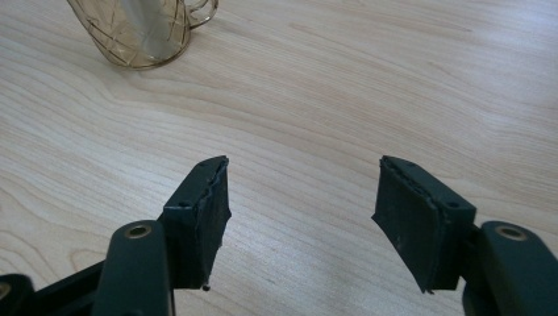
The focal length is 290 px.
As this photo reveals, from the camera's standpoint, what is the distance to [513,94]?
200mm

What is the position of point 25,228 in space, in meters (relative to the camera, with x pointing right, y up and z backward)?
(-0.134, -0.037, -0.150)

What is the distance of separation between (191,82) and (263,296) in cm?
15.3

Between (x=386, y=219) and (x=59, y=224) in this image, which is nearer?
(x=386, y=219)

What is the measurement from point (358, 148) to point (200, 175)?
11.6 centimetres

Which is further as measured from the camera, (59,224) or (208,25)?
(208,25)

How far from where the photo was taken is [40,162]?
172mm

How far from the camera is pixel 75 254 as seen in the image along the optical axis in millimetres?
143

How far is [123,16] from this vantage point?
0.187 m

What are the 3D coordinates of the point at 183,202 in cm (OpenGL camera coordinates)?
(-2.4, -1.1, -7.2)

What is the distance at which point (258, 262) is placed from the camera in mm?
141

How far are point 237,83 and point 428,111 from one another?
13.3 centimetres

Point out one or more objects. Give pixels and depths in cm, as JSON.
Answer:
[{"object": "cup", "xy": [141, 33], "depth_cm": 19.8}]

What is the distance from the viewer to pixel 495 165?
16.9cm

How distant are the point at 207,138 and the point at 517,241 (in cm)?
15.7

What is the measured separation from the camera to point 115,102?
7.80 inches

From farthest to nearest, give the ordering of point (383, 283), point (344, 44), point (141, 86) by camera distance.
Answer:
point (344, 44)
point (141, 86)
point (383, 283)

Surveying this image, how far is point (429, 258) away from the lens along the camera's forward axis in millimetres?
73
